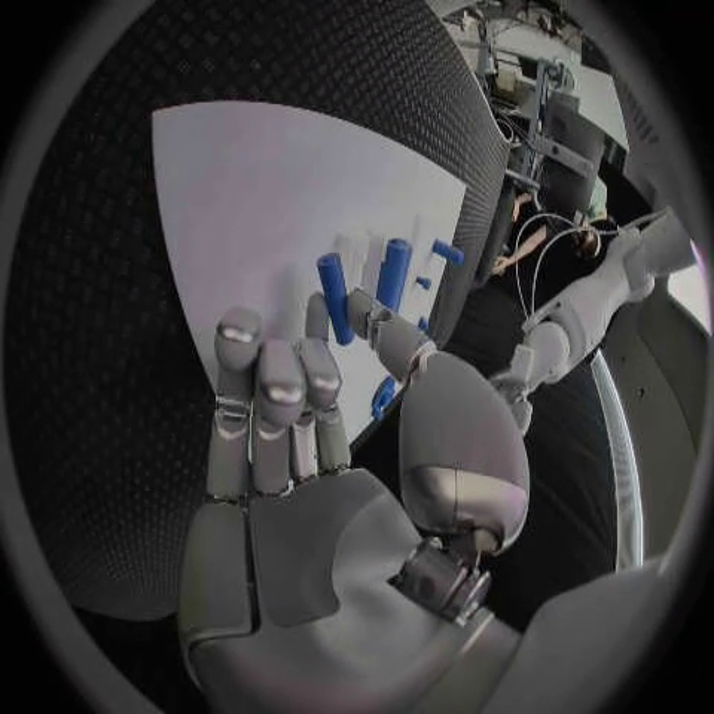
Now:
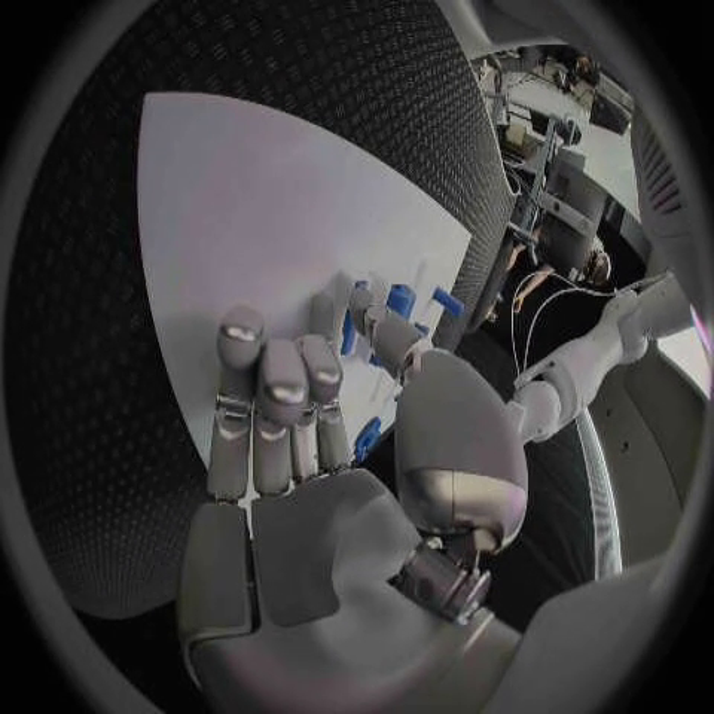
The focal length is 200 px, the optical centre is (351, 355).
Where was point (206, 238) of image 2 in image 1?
[220, 226]
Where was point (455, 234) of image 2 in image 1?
[451, 188]
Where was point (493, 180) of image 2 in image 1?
[484, 132]
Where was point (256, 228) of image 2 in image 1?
[262, 209]
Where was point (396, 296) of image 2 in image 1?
[393, 249]
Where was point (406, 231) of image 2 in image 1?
[399, 190]
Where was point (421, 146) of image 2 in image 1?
[405, 109]
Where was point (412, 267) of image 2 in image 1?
[409, 223]
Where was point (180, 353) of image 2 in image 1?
[206, 330]
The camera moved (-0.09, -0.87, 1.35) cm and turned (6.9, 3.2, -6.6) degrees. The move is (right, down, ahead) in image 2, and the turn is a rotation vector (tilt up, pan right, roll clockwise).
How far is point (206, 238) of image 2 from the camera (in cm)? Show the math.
Same point in image 1: (220, 226)
Lens distortion: too large to triangulate
Estimated depth ~ 6.6 cm
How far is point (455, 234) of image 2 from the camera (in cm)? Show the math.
Same point in image 1: (451, 188)
Lens distortion: too large to triangulate
Estimated depth ~ 22.7 cm
